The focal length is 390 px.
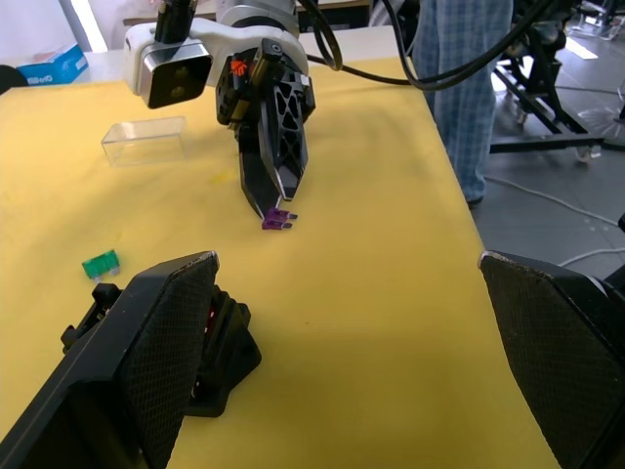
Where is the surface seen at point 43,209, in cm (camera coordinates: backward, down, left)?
(-28.3, -1.6, 19.7)

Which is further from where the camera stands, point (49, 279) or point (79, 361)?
point (49, 279)

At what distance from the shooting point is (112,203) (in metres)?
0.28

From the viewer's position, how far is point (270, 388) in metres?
0.16

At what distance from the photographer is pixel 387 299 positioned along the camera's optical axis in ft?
0.61

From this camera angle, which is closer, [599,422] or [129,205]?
[599,422]

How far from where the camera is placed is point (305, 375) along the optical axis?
16.0 cm

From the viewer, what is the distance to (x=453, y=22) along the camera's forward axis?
3.034ft

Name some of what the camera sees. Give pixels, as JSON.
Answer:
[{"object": "clear rectangular plastic cover", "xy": [144, 141]}]

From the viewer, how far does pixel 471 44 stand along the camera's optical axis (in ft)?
3.07

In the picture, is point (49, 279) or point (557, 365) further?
point (49, 279)

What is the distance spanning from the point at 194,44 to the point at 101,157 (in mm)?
161

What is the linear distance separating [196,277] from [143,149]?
0.29 metres

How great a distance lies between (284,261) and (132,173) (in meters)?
0.17

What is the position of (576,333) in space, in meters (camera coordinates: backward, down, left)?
(-0.066, 0.017, -0.045)

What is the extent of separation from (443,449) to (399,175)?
0.18 meters

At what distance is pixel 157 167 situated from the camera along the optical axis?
0.31 meters

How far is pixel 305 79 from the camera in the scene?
0.26 meters
